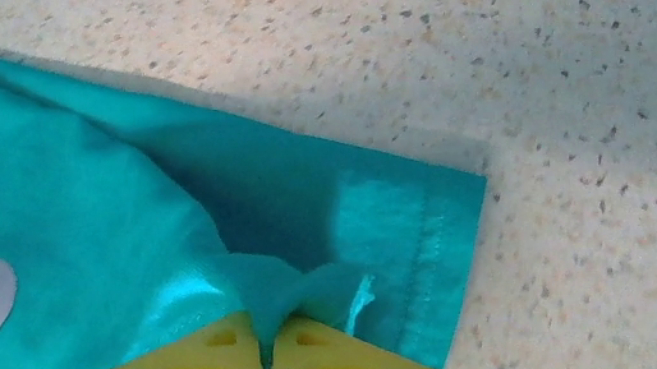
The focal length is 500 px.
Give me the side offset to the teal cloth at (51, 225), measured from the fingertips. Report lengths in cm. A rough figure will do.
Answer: 9 centimetres to the left
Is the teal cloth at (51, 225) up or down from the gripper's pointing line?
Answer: Down
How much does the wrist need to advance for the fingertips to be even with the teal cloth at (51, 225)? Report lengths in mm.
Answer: Approx. 103 millimetres
